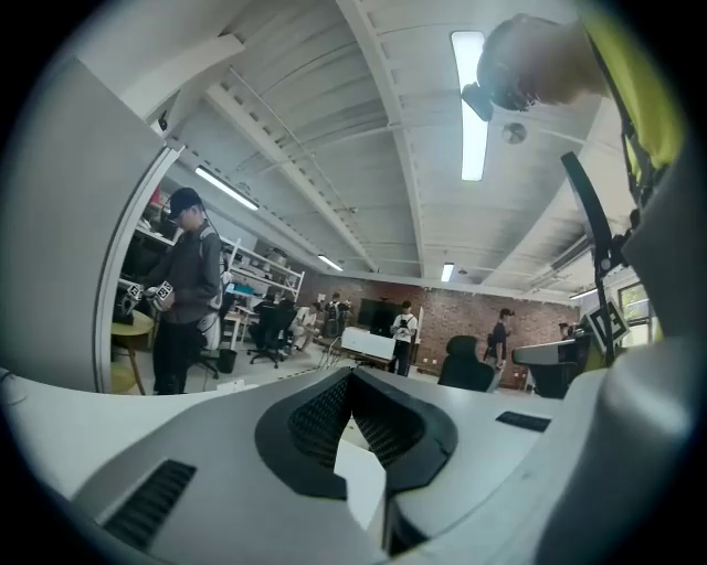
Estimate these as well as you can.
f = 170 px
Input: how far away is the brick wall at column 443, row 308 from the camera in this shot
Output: 438.1 centimeters from the camera.
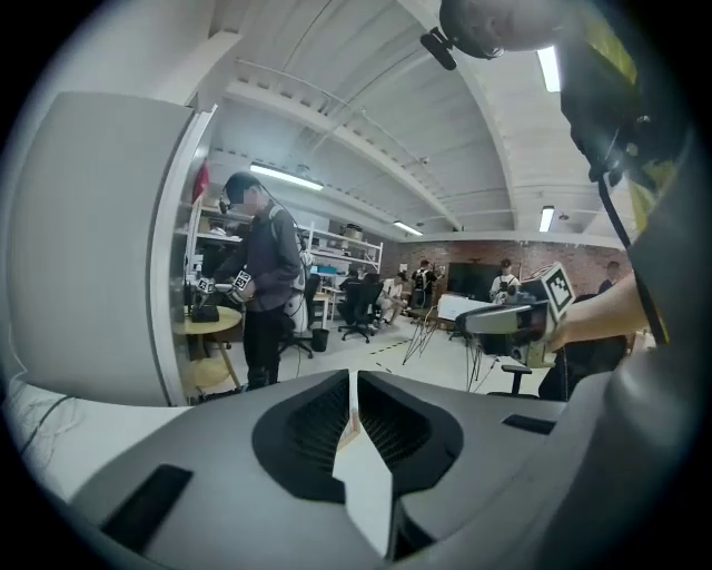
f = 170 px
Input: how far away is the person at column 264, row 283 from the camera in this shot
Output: 87.5 centimeters from the camera.
